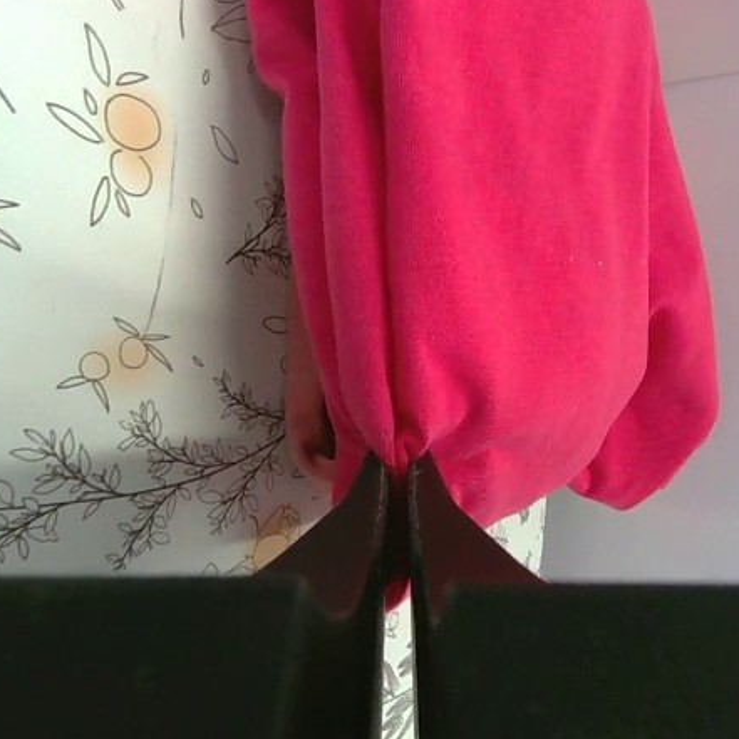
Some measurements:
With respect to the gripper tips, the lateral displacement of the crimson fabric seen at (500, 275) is 2.3 cm to the right.
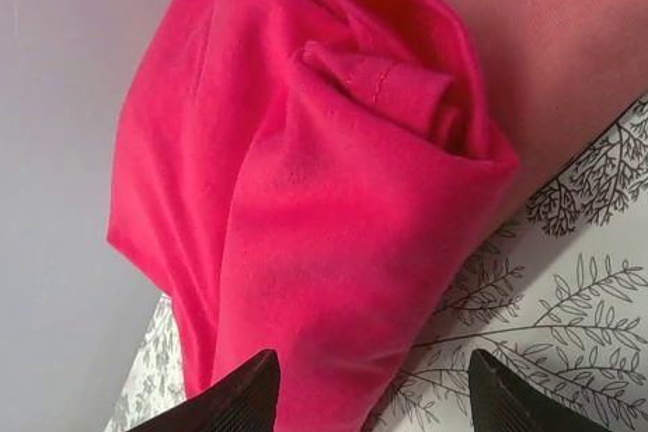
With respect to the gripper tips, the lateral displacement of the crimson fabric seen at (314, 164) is 1.4 cm to the left.
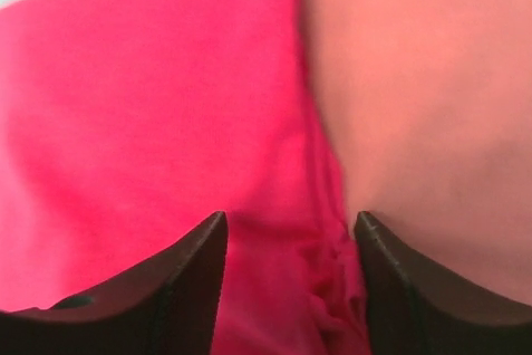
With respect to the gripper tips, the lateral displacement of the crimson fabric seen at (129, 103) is 5.8 cm to the left.
